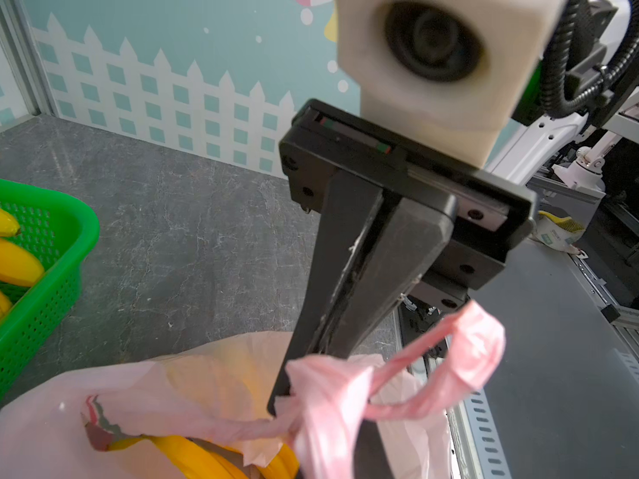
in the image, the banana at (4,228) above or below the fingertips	above
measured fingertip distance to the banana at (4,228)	394 millimeters
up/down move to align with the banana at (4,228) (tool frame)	24 millimeters down
